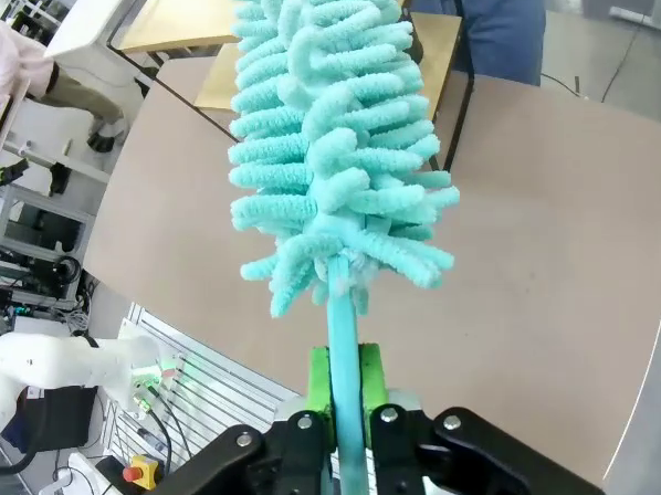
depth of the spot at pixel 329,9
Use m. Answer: 0.113m.
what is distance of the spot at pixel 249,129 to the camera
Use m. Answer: 0.126m.
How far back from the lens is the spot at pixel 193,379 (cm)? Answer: 86.7cm.
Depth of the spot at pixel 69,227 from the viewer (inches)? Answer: 82.3in.
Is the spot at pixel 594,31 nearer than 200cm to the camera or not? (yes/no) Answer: Yes.
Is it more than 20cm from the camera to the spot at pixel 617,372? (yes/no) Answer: Yes.
